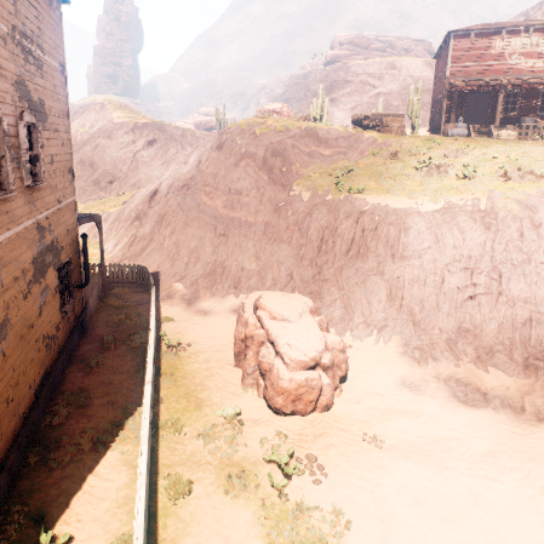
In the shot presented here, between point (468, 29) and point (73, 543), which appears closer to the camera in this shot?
point (73, 543)

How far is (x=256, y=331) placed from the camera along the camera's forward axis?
11890 millimetres

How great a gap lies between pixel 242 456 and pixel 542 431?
7.39 metres

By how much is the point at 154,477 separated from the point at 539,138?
24.6 meters

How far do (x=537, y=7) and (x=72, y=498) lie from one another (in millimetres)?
83127

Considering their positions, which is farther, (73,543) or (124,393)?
(124,393)

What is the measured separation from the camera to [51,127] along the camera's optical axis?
9754 mm

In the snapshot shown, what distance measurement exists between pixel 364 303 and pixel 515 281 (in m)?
4.76

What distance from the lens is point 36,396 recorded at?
8885 millimetres

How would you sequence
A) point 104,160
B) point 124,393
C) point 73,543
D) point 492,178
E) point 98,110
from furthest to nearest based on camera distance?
1. point 98,110
2. point 104,160
3. point 492,178
4. point 124,393
5. point 73,543

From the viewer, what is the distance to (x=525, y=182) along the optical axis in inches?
599

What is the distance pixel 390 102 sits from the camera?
5372cm

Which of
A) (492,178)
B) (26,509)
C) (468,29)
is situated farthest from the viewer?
(468,29)

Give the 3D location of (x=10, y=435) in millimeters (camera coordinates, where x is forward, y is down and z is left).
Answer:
(7465, 3143, 5116)

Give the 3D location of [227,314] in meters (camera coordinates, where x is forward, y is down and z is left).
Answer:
(16.03, 1.64, 1.91)

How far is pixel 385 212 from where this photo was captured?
51.0ft

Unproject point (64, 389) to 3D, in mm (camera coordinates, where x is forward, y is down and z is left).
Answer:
(10820, 3256, 5876)

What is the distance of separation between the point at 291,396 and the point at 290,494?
234 cm

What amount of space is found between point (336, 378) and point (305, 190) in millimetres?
10532

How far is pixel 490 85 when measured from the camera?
26.3 metres

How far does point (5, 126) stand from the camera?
6784mm

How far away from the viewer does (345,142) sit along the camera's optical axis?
2326 centimetres

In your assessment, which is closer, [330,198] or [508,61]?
[330,198]
